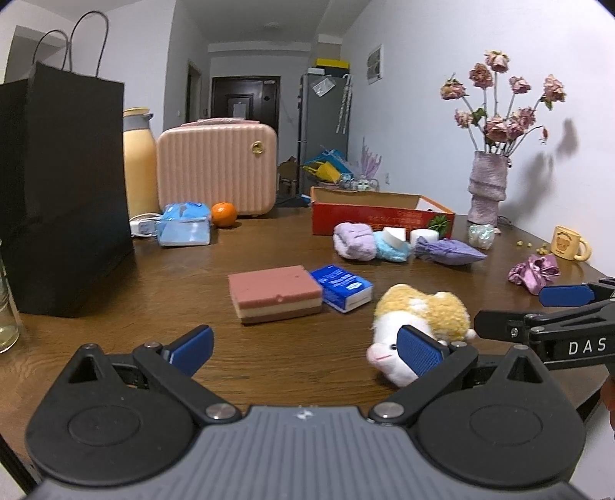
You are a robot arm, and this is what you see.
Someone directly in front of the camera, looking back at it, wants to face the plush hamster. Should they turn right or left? Left
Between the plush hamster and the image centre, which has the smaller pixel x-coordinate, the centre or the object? The centre
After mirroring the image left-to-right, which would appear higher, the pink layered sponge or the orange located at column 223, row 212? The orange
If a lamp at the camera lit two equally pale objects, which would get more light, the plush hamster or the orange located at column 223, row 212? The plush hamster
